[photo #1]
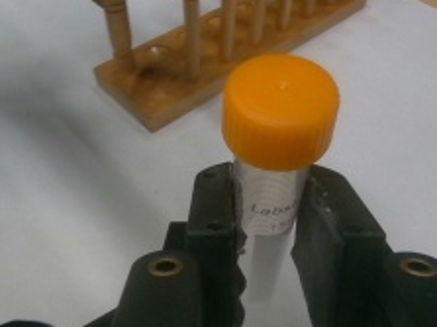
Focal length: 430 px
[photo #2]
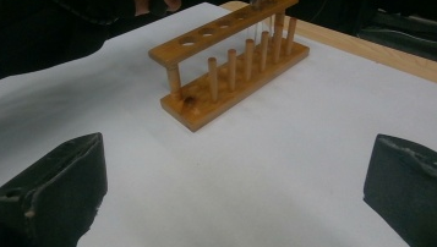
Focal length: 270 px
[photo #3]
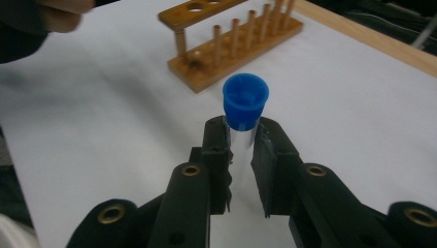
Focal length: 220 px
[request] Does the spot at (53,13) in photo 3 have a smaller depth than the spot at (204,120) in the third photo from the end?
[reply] yes
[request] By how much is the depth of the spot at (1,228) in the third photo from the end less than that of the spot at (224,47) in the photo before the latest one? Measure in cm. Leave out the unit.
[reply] 23.1
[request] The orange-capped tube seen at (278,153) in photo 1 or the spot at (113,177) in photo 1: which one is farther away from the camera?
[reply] spot at (113,177) in photo 1
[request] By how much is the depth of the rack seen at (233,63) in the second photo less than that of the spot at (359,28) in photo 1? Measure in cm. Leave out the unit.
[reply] 4.9
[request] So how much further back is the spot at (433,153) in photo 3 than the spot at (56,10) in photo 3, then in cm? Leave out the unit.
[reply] 7.0
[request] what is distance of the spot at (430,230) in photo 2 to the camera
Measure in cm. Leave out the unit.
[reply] 6.6
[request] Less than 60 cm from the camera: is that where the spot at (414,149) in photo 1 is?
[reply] yes
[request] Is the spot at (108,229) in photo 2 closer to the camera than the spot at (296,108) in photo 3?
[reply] yes
